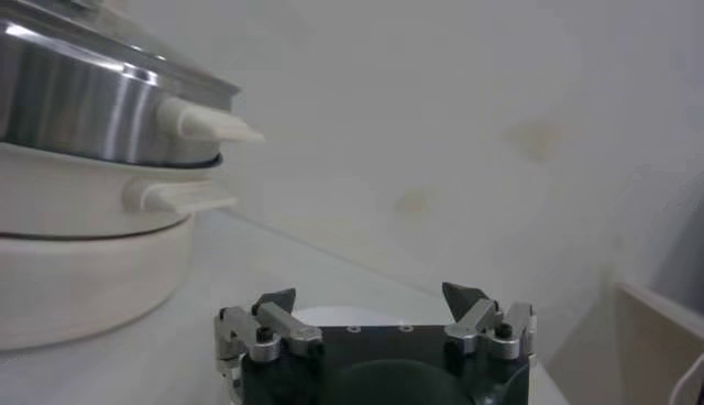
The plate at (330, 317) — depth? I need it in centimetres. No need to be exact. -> 40 cm.
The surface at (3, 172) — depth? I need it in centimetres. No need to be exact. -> 20 cm.
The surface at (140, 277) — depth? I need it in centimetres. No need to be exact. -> 29 cm.
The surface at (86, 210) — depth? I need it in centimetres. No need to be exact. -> 23 cm.
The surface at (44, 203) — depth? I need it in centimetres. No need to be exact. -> 21 cm.
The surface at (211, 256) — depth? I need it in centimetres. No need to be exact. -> 48 cm.
